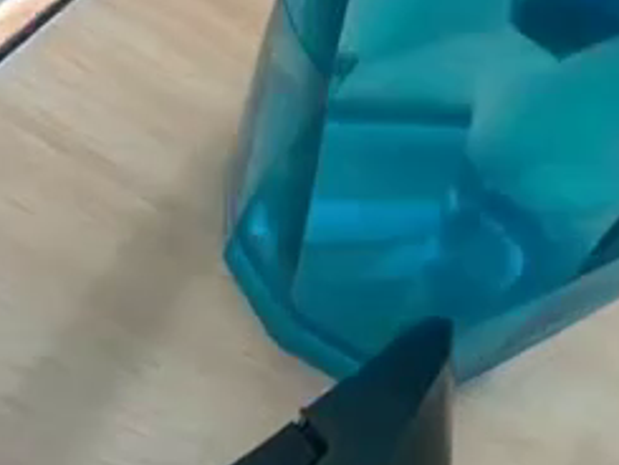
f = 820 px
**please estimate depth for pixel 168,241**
142 mm.

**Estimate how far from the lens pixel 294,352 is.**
Approximately 137 mm.

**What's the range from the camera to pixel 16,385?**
123 mm.

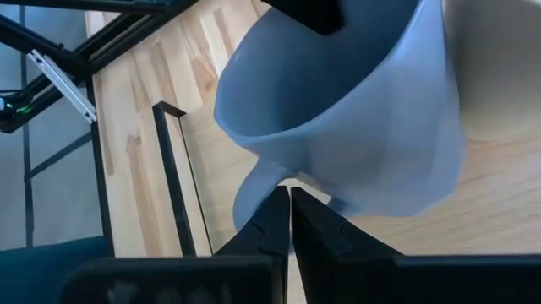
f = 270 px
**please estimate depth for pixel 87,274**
34 mm.

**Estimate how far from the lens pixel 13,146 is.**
Approximately 2007 mm.

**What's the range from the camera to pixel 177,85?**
478 mm.

